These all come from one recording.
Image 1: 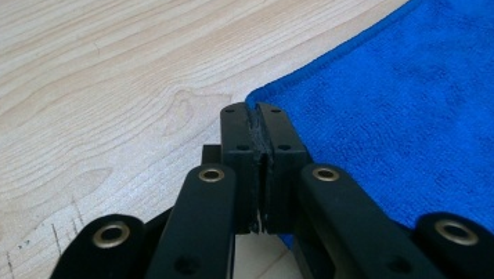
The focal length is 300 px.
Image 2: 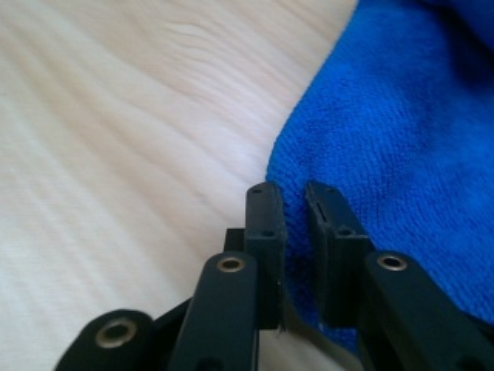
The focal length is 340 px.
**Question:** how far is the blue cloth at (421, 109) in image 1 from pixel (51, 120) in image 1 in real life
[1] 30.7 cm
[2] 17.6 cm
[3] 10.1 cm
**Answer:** [2] 17.6 cm

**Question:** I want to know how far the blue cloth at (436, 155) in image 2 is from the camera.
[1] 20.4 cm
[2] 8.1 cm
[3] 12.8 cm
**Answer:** [3] 12.8 cm

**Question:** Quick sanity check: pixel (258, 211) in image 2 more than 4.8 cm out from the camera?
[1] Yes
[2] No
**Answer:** [1] Yes

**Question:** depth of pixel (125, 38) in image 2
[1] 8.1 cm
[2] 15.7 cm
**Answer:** [2] 15.7 cm

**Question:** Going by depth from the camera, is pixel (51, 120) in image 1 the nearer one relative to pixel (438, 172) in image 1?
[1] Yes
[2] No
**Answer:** [2] No

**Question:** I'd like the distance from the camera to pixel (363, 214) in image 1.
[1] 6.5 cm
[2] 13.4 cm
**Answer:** [1] 6.5 cm

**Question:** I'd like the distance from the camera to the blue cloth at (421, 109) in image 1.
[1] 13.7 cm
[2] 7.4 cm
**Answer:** [1] 13.7 cm

